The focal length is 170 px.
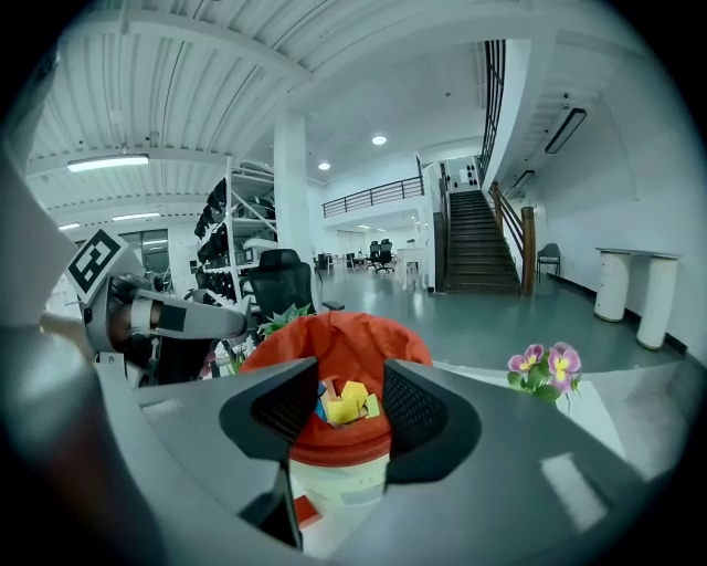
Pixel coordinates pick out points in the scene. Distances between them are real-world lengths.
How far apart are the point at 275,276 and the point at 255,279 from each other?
0.16 meters

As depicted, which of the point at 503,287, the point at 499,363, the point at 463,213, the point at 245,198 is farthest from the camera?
the point at 463,213

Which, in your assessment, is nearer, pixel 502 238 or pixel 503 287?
pixel 503 287

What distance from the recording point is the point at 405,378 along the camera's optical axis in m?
0.07

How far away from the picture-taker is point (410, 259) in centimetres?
278.0

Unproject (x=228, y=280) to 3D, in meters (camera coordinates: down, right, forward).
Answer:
(0.011, -1.087, 1.279)

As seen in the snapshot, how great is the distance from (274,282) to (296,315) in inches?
40.29

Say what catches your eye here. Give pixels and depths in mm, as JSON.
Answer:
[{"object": "container", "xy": [333, 337], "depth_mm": 231}]

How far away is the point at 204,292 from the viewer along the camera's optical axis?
7.959ft

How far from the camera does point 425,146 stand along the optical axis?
4280mm

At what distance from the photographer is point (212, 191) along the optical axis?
3.797ft

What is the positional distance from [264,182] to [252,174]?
14.8cm

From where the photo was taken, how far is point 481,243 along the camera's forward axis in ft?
8.83

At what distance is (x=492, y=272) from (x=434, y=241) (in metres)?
1.12

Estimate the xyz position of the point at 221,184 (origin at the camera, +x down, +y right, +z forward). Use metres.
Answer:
(-0.791, -1.085, 1.075)

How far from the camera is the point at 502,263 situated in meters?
2.25

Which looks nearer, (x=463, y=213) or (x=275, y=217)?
(x=275, y=217)

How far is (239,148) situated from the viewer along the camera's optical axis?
5.935 feet
